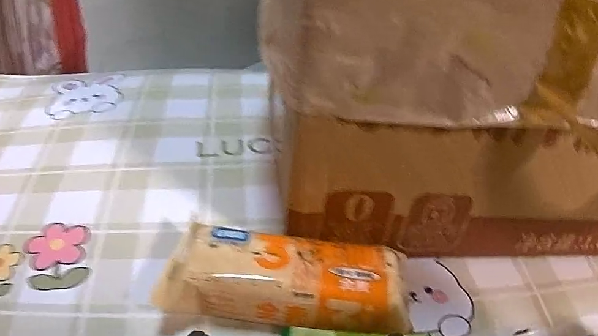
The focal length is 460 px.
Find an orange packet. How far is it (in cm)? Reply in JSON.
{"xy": [284, 288], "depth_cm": 20.3}
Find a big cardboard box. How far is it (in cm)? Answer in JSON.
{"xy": [487, 77], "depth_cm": 17.2}
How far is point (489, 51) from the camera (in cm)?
16.3
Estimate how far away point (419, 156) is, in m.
0.202
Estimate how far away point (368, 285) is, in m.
0.205
